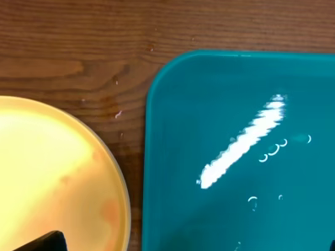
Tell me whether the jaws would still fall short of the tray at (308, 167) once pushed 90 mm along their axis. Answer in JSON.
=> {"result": true}
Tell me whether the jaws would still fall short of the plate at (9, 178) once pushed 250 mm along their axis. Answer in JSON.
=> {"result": false}
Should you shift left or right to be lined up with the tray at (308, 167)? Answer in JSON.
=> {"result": "right"}
